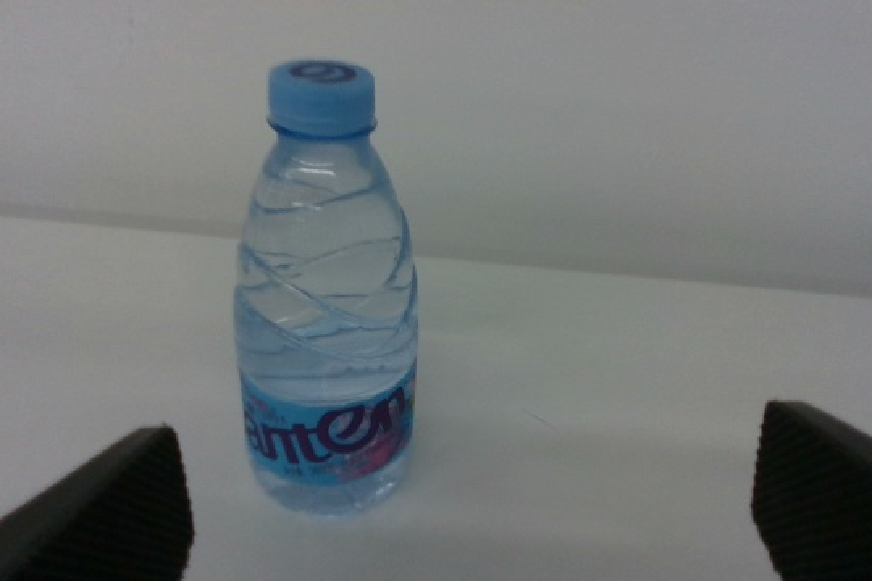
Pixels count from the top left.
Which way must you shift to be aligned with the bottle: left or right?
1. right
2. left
2. left
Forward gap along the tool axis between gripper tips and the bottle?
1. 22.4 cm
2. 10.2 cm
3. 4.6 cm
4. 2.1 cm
2. 10.2 cm
